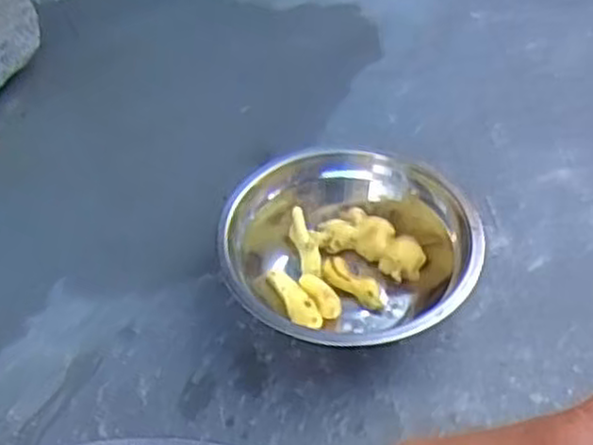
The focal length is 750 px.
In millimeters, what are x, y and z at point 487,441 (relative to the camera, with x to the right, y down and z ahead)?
(67, 77, 264)

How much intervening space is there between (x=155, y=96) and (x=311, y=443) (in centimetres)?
35.4

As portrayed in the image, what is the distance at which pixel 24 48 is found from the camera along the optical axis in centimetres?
68.0

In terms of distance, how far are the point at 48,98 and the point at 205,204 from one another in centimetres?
20.6

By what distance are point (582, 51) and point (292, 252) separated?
14.05 inches

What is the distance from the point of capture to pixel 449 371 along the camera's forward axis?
491 millimetres

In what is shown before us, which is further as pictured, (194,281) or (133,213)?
(133,213)

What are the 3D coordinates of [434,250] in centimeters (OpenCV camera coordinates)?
(10.0, 2.0, 54.5)

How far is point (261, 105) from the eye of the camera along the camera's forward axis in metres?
0.668

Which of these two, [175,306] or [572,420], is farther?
[175,306]

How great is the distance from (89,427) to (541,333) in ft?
1.001

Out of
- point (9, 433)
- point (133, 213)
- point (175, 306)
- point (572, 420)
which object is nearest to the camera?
point (572, 420)

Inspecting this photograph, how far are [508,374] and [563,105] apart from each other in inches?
11.05

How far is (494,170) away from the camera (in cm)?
61.1

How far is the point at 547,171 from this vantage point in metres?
0.609

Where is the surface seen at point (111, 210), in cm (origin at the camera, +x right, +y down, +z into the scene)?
(-15.2, -1.0, 60.8)

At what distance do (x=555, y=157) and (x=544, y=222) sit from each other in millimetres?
73

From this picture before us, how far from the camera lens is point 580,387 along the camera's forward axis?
0.486m

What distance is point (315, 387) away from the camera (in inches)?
19.17

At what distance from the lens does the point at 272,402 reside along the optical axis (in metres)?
0.481

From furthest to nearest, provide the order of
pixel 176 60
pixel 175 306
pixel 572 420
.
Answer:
pixel 176 60 → pixel 175 306 → pixel 572 420

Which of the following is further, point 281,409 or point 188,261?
point 188,261

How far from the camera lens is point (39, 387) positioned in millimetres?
491
